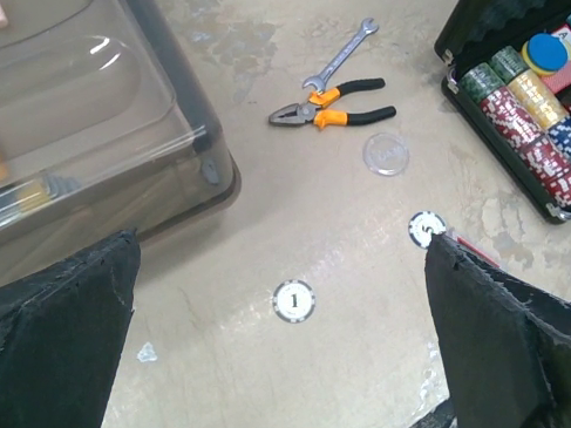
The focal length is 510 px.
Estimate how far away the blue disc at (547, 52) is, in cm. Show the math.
True span ~ 4.9 cm
Opposite edges: (532, 37), (562, 67)
Span in pixels = sqrt((562 - 532)**2 + (67 - 37)**2) = 42 px
Distance from the camera = focal length * true span / span in pixels = 510 * 4.9 / 42 = 59.5 cm
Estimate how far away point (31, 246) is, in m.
0.309
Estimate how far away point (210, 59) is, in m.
0.571
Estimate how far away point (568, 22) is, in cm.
62.7
